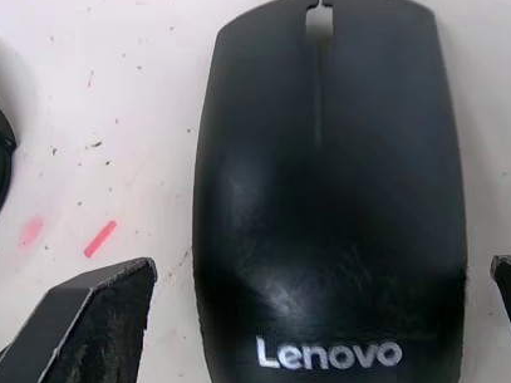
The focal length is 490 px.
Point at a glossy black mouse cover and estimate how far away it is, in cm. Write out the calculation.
Position in the image: (330, 220)
Edges: (193, 231), (465, 231)
Apparent size = 465 − 193 = 272 px
Real size ≈ 5.8 cm
Distance = focal length × real size / apparent size = 490 × 5.8 / 272 = 10.4 cm
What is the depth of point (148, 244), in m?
0.13
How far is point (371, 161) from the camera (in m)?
0.10
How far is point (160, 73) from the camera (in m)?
0.14
